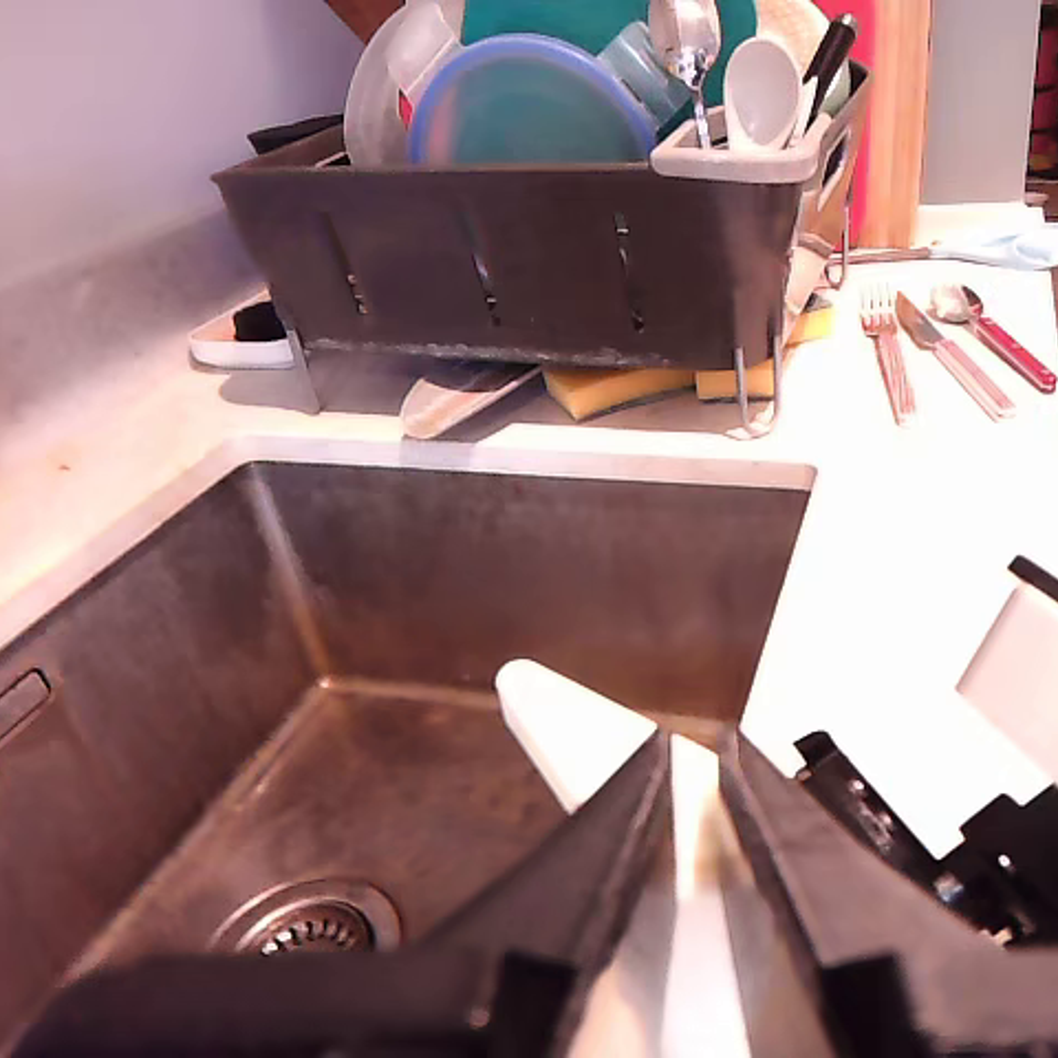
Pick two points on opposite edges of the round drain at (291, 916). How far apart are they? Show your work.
Real size: about 9.6 cm
Edge pixels: (227, 920), (396, 912)
Apparent size = sqrt((396 - 227)^2 + (920 - 912)^2) = 169 px
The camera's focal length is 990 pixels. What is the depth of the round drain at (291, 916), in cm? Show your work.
Depth = focal length * real size / apparent size = 990 * 9.6 / 169 = 56.2 cm
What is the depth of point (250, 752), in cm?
64.8
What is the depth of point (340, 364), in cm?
68.1
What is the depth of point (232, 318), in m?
0.728
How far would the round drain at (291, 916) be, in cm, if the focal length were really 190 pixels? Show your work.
Depth = focal length * real size / apparent size = 190 * 9.6 / 169 = 10.8 cm
